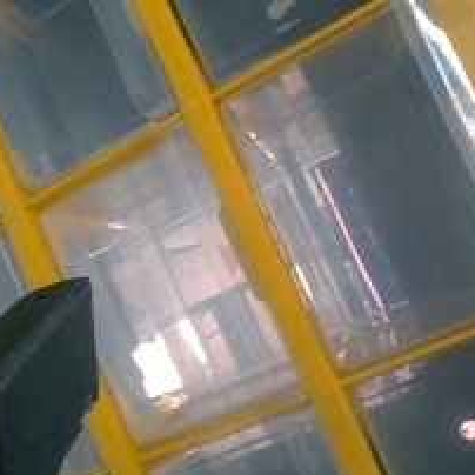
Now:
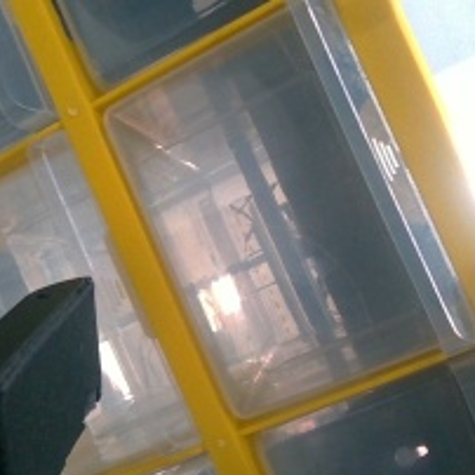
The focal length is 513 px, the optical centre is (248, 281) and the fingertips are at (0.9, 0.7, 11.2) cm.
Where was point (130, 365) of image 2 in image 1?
[239, 331]
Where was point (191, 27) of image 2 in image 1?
[293, 27]
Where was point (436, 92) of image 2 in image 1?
out of view
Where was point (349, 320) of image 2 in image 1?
[425, 291]
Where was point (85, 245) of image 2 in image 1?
[202, 219]
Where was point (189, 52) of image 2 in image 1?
[300, 48]
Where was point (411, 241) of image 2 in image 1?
out of view
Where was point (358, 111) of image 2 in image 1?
[455, 95]
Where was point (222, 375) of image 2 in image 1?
[323, 332]
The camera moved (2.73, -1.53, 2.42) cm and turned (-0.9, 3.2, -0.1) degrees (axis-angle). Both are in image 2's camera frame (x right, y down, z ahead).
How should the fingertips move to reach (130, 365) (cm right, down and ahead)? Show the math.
Match in image 1: (239, 331)
Lens distortion: small
With the camera's turn undone = (239, 331) rotated by (0.9, -3.2, 0.1) degrees = (210, 323)
Disparity in x = 210 - 130 = 80 px
Pixels from centre = 210 - 248 = -38 px
Depth = (focal length * move right - pixels from centre * move ahead) / disparity = (513 * 2.73 - (-38) * 2.42) / 80 = (1400.49 - (-91.96)) / 80 = 1492.45 / 80 = 18.7 cm
Right of the camera = (x - centre x) * depth / focal length = (130 - 248) * 18.7 / 513 = -4.3 cm
Down from the camera = (y - centre y) * depth / focal length = (365 - 281) * 18.7 / 513 = 3.1 cm
Offset = (right, down, depth) - fingertips = (-4.3, 3.1, 18.7) - (0.9, 0.7, 11.2) = (-5.2, 2.4, 7.5) cm
Would closing now pinch that exact spot? no
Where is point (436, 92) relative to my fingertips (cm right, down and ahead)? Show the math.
Match in image 1: out of view, so can't triangulate
Depth by eye: about 14.8 cm
Right of the camera = (x - centre x) * depth / focal length = (436 - 248) * 14.8 / 513 = 5.4 cm
Down from the camera = (y - centre y) * depth / focal length = (92 - 281) * 14.8 / 513 = -5.5 cm
Offset = (right, down, depth) - fingertips = (5.4, -5.5, 14.8) - (0.9, 0.7, 11.2) = (4.5, -6.2, 3.6) cm
Would closing now pinch that exact spot? no
